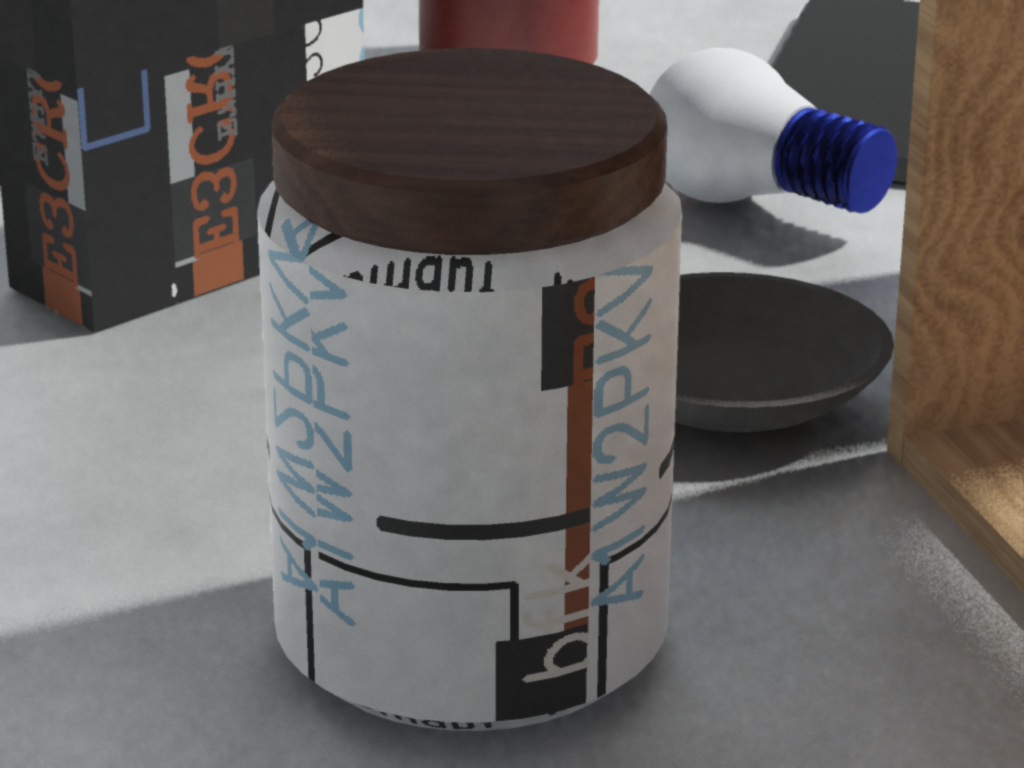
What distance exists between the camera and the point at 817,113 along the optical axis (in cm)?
76.3

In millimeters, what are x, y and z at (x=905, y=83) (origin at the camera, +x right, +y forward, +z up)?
(127, 862, 97)

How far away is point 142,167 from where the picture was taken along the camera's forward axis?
2.302 ft

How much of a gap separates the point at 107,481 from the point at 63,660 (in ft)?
0.26

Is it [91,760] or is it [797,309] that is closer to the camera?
[91,760]

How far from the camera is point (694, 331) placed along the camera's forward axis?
0.70m

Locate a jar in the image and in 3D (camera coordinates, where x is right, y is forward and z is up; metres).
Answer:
(470, 383), at (-0.008, 0.500, 0.000)

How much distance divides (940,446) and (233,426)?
0.567 ft

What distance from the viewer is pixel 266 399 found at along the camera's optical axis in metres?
0.54

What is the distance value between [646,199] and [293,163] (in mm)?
67

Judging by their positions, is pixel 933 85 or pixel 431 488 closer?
pixel 431 488

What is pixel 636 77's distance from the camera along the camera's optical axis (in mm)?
890

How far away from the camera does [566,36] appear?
0.87 metres

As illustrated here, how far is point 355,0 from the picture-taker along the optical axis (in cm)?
73.5

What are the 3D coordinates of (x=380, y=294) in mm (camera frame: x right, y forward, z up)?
(-24, 495, 17)

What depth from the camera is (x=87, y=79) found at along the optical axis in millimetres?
680

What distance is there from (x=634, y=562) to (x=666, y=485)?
0.71 inches

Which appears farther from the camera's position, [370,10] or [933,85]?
[370,10]

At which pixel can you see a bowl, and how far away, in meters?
(770, 351), 0.691 meters
